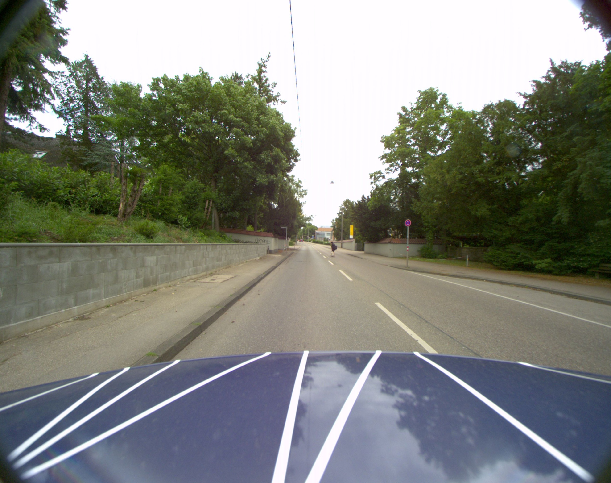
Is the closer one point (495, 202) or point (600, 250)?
point (600, 250)

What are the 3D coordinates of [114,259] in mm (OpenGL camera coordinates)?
(-3919, -316, -4376)

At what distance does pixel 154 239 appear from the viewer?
7.63m

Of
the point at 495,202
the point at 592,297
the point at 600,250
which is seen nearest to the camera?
the point at 592,297

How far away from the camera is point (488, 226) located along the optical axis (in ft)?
43.9

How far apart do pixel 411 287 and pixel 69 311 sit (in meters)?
8.86

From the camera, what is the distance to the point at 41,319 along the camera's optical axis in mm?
3152

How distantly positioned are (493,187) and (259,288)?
48.9ft

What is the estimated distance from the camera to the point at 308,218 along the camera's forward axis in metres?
37.8

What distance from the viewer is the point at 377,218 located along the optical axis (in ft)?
84.4

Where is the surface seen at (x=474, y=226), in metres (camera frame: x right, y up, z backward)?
(11.31, 1.19, -14.47)

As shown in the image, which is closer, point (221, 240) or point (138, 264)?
point (138, 264)

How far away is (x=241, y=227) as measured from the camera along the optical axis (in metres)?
25.6

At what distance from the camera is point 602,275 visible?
9248 millimetres

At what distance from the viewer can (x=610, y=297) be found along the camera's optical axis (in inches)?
268

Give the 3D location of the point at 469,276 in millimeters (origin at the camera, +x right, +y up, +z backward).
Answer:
(8164, -1633, -10757)

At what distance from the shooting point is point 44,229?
16.0ft

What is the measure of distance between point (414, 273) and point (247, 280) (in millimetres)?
9101

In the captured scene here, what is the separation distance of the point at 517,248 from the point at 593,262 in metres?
2.59

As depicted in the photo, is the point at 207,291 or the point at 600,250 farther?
the point at 600,250

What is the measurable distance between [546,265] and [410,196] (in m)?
15.4

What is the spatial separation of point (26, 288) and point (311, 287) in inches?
250

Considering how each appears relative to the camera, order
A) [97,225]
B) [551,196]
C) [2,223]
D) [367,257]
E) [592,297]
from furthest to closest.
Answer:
[367,257], [551,196], [592,297], [97,225], [2,223]
